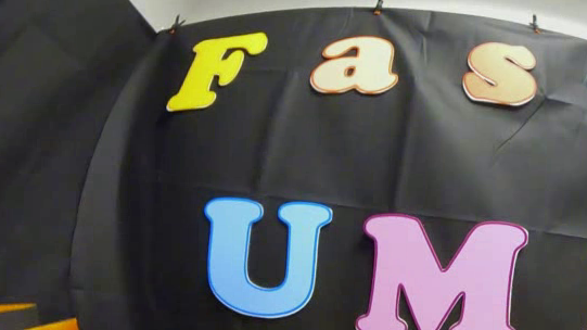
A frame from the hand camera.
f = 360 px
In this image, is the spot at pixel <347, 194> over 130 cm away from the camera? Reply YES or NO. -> NO.
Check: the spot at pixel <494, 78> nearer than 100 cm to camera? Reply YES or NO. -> YES.
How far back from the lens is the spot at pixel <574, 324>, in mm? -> 457 mm.
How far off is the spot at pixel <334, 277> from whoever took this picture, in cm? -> 70.5 cm.
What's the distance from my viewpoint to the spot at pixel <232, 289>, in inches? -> 30.8 in.
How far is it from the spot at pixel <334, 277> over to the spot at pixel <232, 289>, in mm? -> 261 mm.
